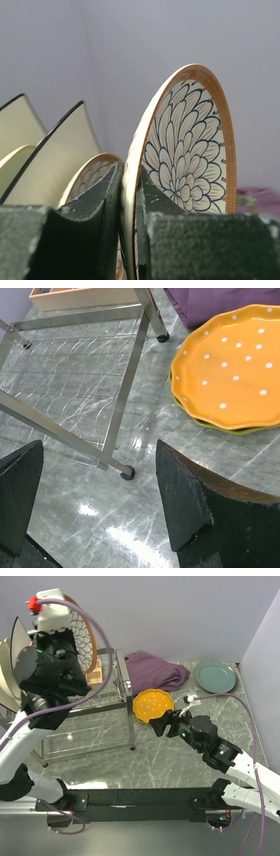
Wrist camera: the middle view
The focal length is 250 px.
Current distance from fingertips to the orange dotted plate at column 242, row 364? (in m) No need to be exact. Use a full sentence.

The distance from the fingertips to the orange dotted plate at column 242, row 364 is 0.29 m.

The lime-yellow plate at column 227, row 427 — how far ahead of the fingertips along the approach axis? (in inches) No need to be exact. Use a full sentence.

Along where the gripper points, the separation between its tips and the lime-yellow plate at column 227, row 427 is 4 in.

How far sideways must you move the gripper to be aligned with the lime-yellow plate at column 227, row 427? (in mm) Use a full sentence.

The TCP must translate sideways to align with the lime-yellow plate at column 227, row 427, by 159 mm right.

